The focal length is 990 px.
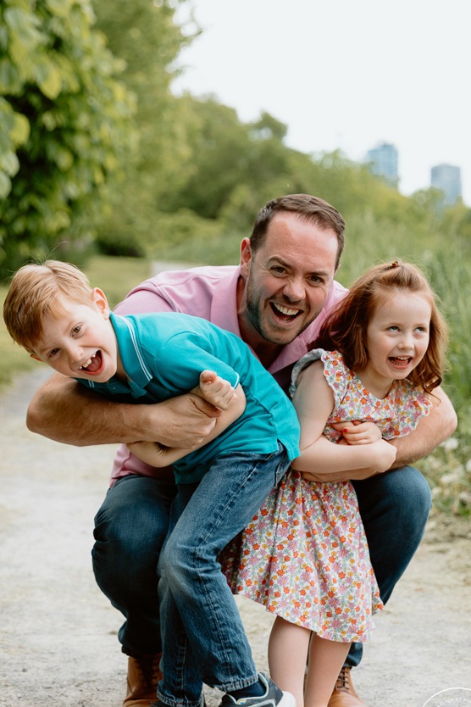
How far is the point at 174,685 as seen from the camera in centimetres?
240

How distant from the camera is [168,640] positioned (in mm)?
2377

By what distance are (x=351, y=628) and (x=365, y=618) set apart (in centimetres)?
5

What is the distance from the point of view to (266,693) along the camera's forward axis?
2.30m

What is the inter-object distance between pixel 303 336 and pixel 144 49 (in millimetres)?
13444

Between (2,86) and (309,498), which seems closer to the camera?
(309,498)

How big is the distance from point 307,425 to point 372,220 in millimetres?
8036

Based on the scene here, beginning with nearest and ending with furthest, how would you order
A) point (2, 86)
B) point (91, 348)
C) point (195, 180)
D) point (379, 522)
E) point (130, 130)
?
point (91, 348), point (379, 522), point (2, 86), point (130, 130), point (195, 180)

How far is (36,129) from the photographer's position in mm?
7716

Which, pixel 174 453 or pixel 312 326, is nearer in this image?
pixel 174 453

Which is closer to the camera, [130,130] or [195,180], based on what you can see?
[130,130]

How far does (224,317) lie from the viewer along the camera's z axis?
2834mm

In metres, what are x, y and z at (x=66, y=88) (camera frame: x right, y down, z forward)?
(-1.26, -1.97, 7.41)

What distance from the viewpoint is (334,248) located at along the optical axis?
271 centimetres

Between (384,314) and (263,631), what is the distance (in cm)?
138

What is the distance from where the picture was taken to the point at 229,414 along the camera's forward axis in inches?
95.1

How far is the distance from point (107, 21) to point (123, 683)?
13305mm

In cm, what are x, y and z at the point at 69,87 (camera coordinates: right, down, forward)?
(-123, -196, 735)

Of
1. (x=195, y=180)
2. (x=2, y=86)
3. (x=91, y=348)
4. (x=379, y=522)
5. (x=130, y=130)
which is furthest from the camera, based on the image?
(x=195, y=180)

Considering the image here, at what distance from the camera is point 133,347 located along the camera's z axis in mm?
2351

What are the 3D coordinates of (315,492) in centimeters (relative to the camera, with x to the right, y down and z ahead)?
(21, 36, 258)

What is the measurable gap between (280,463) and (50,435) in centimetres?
63

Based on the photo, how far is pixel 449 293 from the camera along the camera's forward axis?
5996mm
